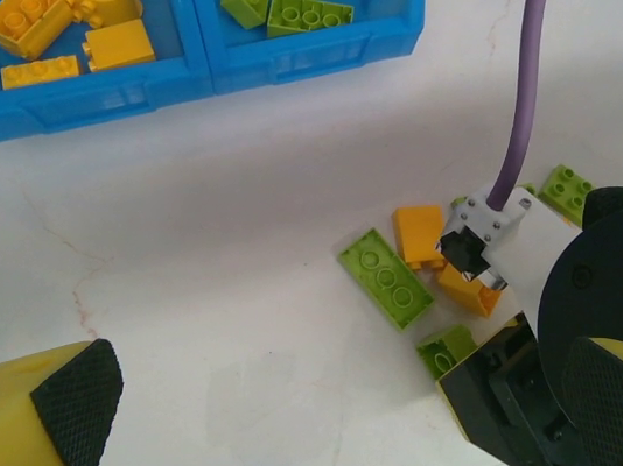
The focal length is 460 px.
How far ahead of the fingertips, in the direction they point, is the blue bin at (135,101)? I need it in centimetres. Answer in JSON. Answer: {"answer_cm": 22.4}
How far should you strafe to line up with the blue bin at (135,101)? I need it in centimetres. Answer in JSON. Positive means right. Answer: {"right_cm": -13.2}
